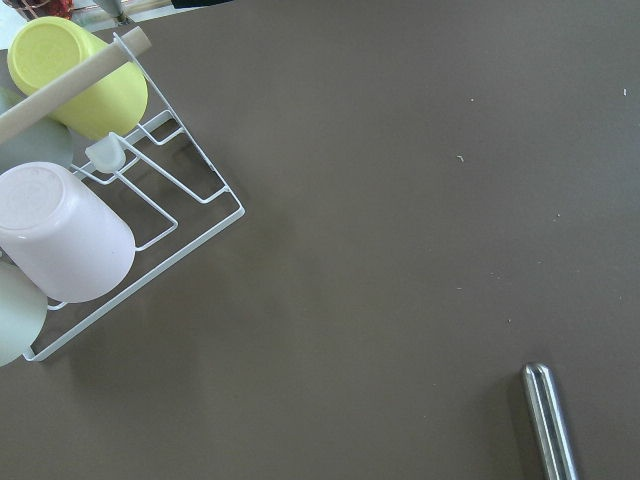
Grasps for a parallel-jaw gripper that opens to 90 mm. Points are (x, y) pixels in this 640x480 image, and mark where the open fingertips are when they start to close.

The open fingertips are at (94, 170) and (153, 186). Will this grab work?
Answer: Yes

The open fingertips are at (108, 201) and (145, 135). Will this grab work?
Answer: Yes

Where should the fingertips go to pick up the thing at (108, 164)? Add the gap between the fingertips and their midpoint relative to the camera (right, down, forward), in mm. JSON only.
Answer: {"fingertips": [[113, 199], [137, 137]], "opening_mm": 46, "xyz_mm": [-131, -50, 313]}

